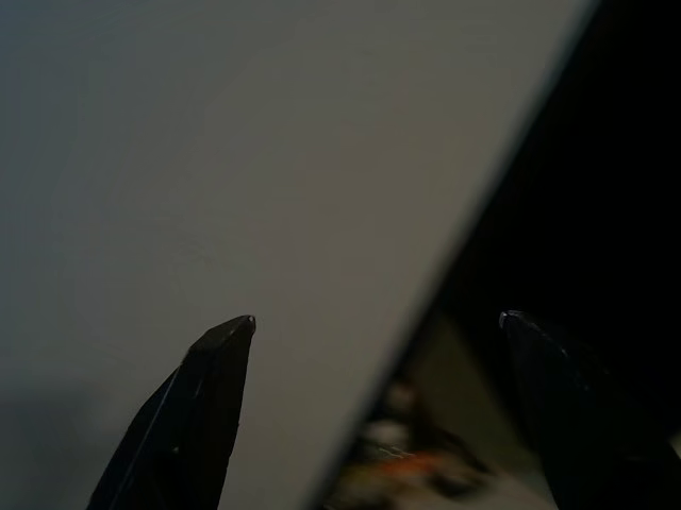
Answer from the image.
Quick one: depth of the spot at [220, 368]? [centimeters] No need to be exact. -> approx. 9 cm
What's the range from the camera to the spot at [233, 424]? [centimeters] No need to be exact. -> approx. 10 cm
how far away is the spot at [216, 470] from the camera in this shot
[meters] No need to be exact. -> approx. 0.08 m
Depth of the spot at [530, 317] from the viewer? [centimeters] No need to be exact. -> approx. 10 cm
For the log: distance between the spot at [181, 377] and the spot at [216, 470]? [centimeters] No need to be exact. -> approx. 2 cm
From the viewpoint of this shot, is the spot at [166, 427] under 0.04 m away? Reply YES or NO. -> NO
